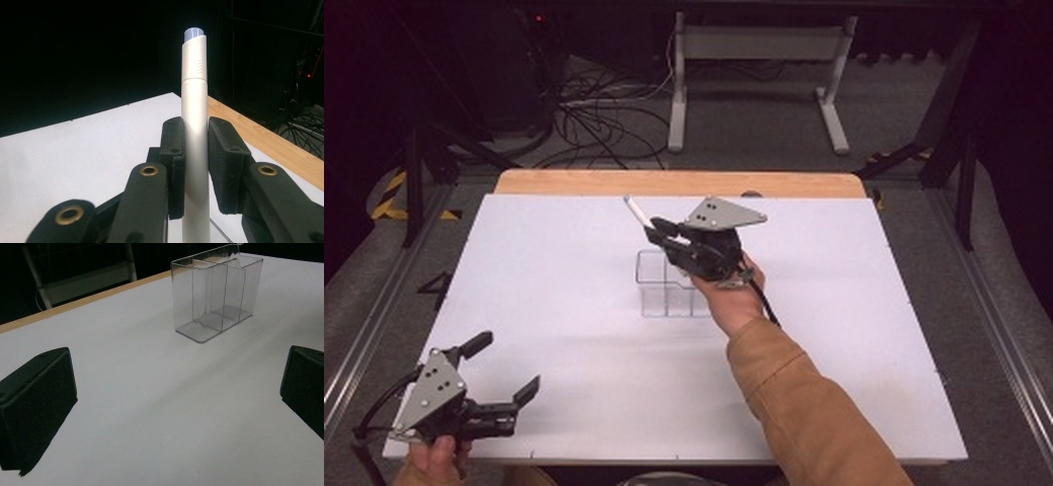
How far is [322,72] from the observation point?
5.313 ft

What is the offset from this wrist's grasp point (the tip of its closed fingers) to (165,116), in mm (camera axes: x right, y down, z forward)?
(-6, -16, 364)

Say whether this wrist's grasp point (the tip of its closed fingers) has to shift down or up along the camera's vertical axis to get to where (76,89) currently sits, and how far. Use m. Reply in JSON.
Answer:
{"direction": "up", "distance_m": 0.095}

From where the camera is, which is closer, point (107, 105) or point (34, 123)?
point (34, 123)

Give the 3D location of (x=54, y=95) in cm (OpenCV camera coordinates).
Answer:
(-28.1, -6.8, 58.7)

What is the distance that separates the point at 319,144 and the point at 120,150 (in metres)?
1.688

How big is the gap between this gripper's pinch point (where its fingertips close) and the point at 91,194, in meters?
0.237

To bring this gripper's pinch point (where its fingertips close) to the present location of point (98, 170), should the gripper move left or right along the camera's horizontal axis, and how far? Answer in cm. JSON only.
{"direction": "left", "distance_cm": 10.9}

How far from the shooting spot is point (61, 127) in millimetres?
430

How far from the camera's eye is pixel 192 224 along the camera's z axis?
82 mm

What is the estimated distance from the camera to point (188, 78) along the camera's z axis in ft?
0.298

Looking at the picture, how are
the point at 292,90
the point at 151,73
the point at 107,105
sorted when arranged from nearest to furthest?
the point at 107,105, the point at 151,73, the point at 292,90

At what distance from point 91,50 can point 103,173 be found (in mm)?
410

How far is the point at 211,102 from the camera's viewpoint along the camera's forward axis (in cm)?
56.9

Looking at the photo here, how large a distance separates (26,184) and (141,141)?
183 mm

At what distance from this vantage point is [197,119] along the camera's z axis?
88 mm

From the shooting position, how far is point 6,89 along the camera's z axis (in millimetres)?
516

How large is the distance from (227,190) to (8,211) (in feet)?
1.005

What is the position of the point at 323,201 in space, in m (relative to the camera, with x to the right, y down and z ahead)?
(0.222, 0.111, 0.290)

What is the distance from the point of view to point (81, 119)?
1.493 ft

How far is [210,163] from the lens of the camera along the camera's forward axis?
9.1 cm

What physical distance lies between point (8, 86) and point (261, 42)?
131.8 centimetres

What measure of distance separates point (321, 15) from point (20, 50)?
183.3 centimetres

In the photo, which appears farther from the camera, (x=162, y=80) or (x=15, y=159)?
(x=162, y=80)

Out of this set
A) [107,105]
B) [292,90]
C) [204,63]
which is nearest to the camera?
[204,63]

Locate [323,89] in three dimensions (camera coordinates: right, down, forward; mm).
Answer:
(1250, -247, 1635)

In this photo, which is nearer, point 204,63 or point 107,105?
point 204,63
